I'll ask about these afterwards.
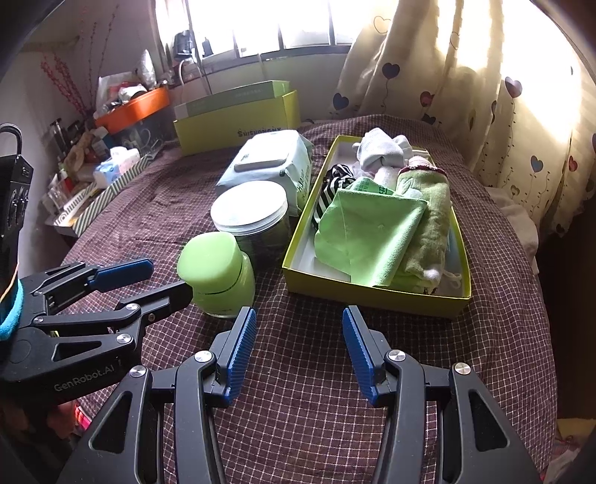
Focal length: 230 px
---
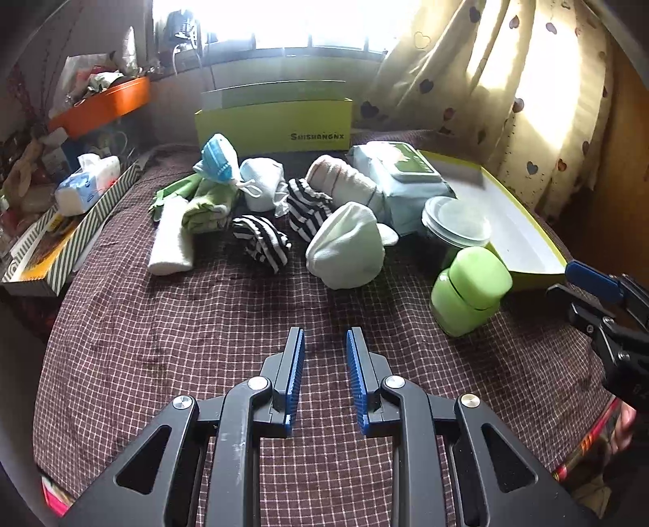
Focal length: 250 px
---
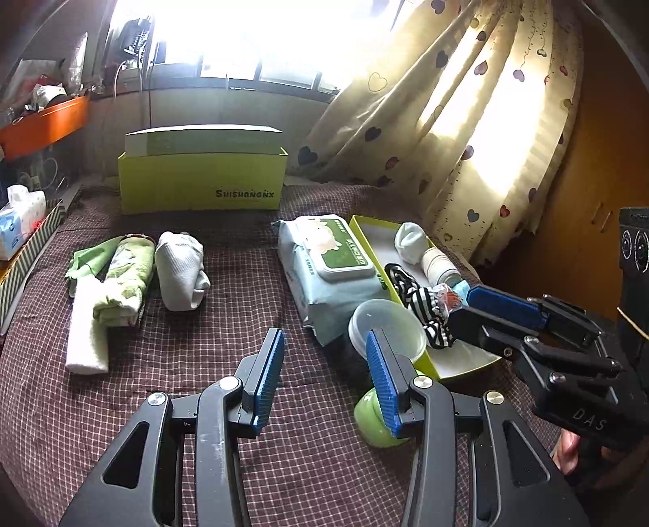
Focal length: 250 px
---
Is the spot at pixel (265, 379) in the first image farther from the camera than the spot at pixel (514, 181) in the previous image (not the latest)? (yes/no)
no

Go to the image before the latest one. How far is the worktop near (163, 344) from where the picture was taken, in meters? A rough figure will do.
0.16 m

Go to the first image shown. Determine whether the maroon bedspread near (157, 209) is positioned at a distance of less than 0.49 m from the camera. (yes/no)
yes

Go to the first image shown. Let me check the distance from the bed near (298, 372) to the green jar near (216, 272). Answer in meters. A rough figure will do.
0.09 m

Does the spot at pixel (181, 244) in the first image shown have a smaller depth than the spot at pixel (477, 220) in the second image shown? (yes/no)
no

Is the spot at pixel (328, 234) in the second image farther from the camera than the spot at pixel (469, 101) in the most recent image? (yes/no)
no

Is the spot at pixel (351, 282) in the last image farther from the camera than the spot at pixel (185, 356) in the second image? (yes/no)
yes

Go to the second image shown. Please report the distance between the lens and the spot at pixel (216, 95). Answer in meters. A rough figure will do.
0.30 m

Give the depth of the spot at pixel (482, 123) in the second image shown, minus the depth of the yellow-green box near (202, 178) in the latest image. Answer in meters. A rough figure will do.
0.22 m

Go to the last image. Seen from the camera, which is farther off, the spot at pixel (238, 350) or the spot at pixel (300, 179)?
the spot at pixel (300, 179)

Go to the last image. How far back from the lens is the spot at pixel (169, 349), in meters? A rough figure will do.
0.19 m

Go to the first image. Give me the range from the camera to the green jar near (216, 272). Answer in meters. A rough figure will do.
0.15 m

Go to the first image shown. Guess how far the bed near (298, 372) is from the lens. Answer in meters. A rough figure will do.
0.15 m

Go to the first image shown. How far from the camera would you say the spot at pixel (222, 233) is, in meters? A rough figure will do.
0.17 m

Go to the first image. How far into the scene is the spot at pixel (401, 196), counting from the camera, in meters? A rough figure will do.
0.17 m

